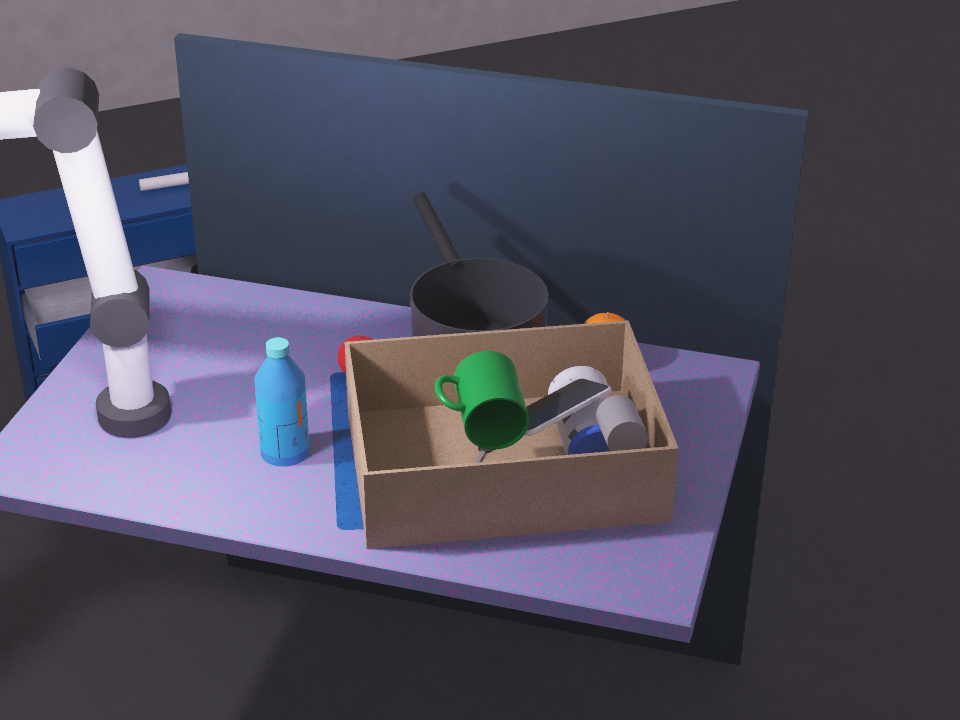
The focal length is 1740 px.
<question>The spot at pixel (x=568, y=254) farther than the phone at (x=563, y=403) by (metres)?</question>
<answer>Roughly 0.52 m farther from the camera.</answer>
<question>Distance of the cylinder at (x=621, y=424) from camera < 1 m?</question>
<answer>no</answer>
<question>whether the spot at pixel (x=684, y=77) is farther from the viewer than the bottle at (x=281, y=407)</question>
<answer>yes</answer>
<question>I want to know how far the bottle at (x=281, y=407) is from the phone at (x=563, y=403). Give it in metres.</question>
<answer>Roughly 0.37 m.</answer>
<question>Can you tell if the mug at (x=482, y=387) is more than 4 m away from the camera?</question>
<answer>no</answer>
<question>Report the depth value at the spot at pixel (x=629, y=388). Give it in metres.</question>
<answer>Approximately 2.45 m.</answer>
